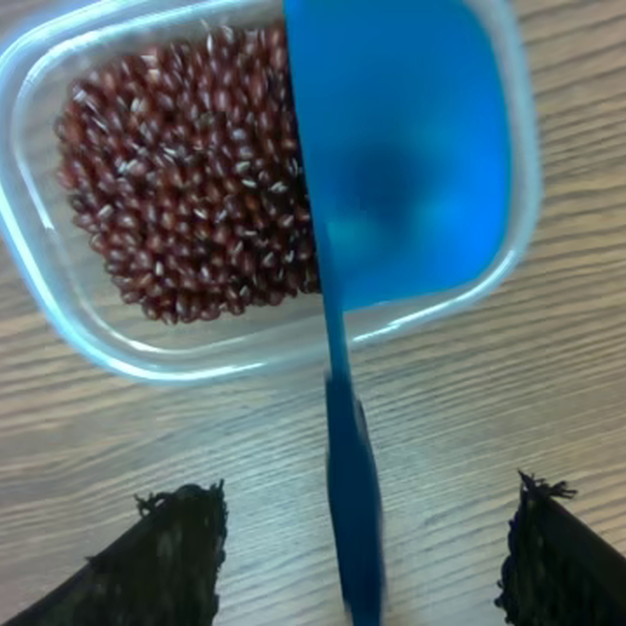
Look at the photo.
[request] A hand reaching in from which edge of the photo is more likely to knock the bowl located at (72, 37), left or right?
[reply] Left
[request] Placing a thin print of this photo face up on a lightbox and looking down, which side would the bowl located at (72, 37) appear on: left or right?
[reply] Left
